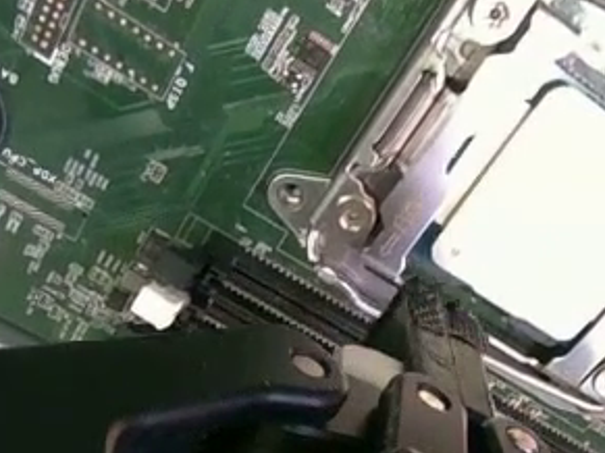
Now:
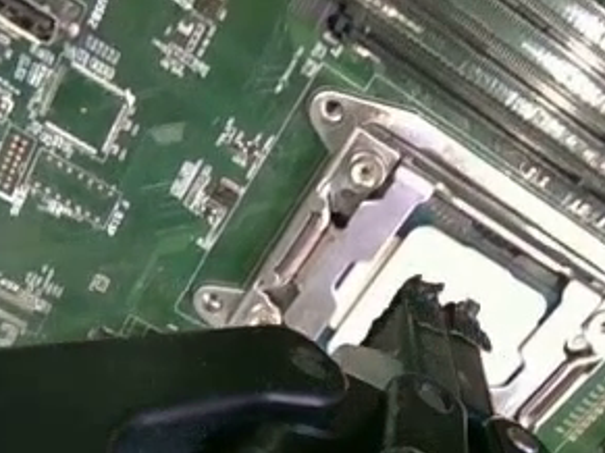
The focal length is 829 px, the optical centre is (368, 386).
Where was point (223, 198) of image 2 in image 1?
[311, 59]
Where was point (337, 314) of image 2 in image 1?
[445, 207]
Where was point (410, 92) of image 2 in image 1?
out of view
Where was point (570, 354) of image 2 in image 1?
out of view
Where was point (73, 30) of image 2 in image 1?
out of view
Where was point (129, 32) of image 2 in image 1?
out of view
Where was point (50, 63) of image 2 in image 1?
out of view
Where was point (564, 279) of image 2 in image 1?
out of view
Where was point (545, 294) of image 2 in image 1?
out of view
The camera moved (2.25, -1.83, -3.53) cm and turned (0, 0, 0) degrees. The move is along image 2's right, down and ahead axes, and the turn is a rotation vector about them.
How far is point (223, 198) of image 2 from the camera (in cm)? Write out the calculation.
In image 1: (311, 59)
Lens distortion: small
Corrected for the turn = (311, 59) rotated by (0, 0, 0) degrees = (311, 59)
Shift in y = 59 − 198 = -139 px
Pixels from centre = 59 − 386 = -327 px
Depth = (focal length × move down − pixels from centre × move ahead) / shift = (829 × (-1.83) − (-327) × (-3.53)) / (-139) = (-1517.07 − 1154.31) / (-139) = -2671.38 / (-139) = 19.2 cm
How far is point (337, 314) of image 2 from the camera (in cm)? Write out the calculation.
In image 1: (445, 207)
Lens distortion: small
Corrected for the turn = (445, 207) rotated by (0, 0, 0) degrees = (445, 207)
Shift in x = 445 − 337 = 108 px
Pixels from centre = 445 − 368 = 77 px
Depth = (focal length × move right − pixels from centre × move ahead) / shift = (829 × 2.25 − 77 × (-3.53)) / 108 = (1865.25 − (-271.81)) / 108 = 2137.06 / 108 = 19.8 cm
